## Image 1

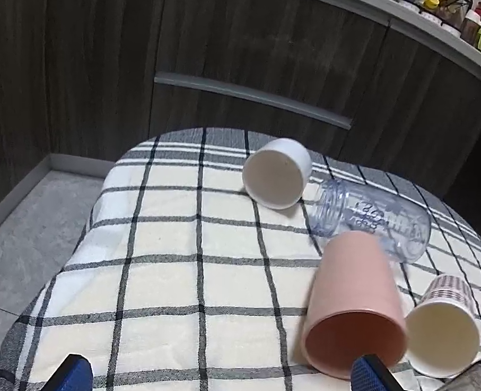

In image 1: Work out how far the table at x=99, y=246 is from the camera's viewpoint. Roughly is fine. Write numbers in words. Twenty-six centimetres.
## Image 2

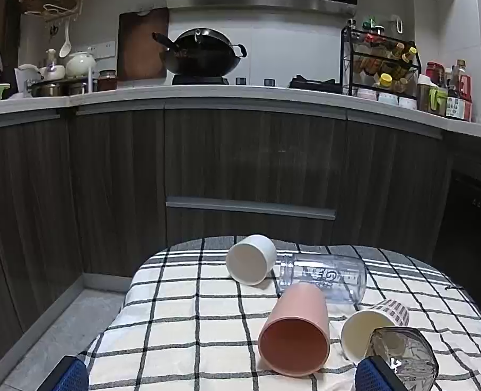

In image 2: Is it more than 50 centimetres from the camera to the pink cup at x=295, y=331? Nope.
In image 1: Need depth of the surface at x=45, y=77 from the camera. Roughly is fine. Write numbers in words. Ninety centimetres.
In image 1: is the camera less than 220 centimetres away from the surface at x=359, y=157 Yep.
